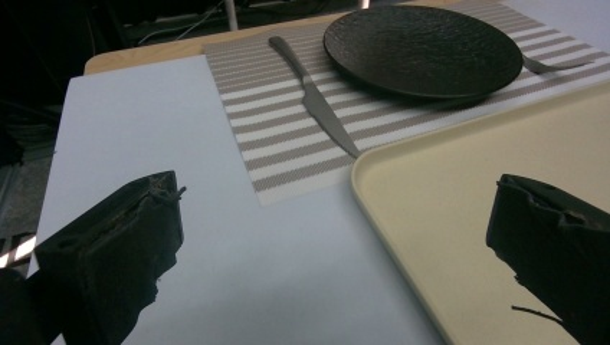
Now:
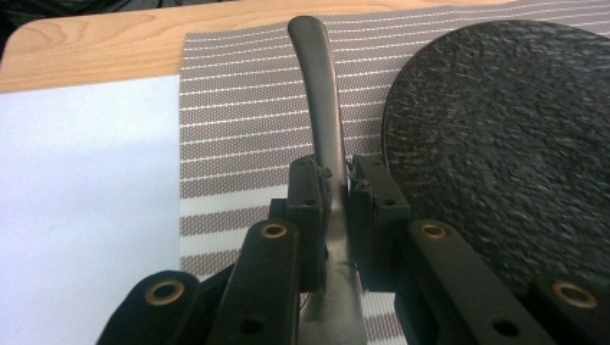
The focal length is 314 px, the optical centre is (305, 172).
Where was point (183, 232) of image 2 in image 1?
[225, 105]
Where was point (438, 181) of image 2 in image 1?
[358, 64]
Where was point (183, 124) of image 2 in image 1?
[213, 70]
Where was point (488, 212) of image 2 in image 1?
[387, 73]
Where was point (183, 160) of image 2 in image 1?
[217, 82]
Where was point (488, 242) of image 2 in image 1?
[389, 81]
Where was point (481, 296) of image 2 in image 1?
on the gripper
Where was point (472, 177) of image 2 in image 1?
[376, 63]
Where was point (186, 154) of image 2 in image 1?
[218, 80]
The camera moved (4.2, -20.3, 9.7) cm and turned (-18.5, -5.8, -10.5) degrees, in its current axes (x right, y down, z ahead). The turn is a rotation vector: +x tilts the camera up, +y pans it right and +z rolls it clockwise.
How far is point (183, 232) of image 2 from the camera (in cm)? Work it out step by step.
Match in image 1: (225, 105)
Lens distortion: small
With the camera's turn undone = (225, 105) rotated by (18.5, 5.8, 10.5) degrees = (275, -23)
Shift in y = -23 - 232 = -255 px
Pixels from centre = -23 - 172 = -195 px
Depth = (focal length * move down - pixels from centre * move ahead) / shift = (314 * (-20.3) - (-195) * 9.7) / (-255) = (-6374.2 - (-1891.5)) / (-255) = -4482.7 / (-255) = 17.6 cm
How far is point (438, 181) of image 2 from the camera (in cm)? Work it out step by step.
Match in image 1: (358, 64)
Lens distortion: small
With the camera's turn undone = (358, 64) rotated by (18.5, 5.8, 10.5) degrees = (439, -55)
Shift in y = -55 - 181 = -236 px
Pixels from centre = -55 - 172 = -227 px
Depth = (focal length * move down - pixels from centre * move ahead) / shift = (314 * (-20.3) - (-227) * 9.7) / (-236) = (-6374.2 - (-2201.9)) / (-236) = -4172.3 / (-236) = 17.7 cm
